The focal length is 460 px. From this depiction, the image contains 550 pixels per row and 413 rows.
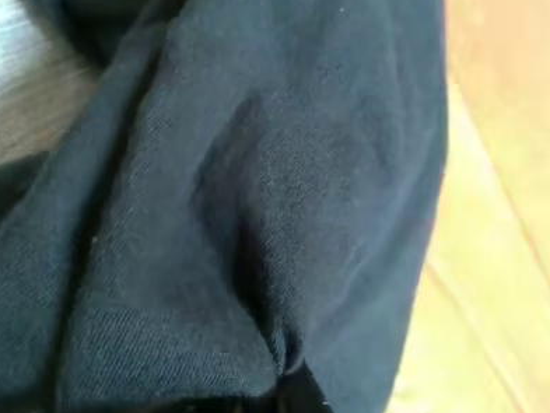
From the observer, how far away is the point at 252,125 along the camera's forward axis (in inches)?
4.67

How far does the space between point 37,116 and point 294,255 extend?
11.0 cm

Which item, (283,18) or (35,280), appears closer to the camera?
(35,280)

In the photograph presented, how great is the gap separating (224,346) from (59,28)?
13.8cm

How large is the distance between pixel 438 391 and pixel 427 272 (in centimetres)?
8.6

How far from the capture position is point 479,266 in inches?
15.94

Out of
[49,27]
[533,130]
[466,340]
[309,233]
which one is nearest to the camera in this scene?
[309,233]

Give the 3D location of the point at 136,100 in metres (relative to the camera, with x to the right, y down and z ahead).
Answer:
(-0.033, -0.026, 0.108)

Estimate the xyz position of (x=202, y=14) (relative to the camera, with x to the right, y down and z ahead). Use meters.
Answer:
(-0.019, -0.049, 0.115)

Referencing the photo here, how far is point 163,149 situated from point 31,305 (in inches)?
1.69

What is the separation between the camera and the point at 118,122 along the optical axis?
4.17 inches

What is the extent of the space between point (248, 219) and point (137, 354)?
0.041 meters

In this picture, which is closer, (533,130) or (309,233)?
(309,233)

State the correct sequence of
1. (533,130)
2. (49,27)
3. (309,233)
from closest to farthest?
(309,233), (49,27), (533,130)

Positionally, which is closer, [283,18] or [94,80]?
[283,18]

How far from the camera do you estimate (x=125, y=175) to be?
0.099m

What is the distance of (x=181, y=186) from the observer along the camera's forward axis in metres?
0.106

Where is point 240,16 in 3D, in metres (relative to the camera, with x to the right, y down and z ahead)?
(-0.009, -0.051, 0.120)

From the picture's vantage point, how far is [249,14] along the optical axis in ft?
0.399

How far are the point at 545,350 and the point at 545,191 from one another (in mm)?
176

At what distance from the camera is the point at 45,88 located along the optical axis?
161 millimetres

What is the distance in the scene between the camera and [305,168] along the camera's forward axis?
0.394 feet

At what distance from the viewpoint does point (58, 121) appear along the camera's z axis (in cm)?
16.2
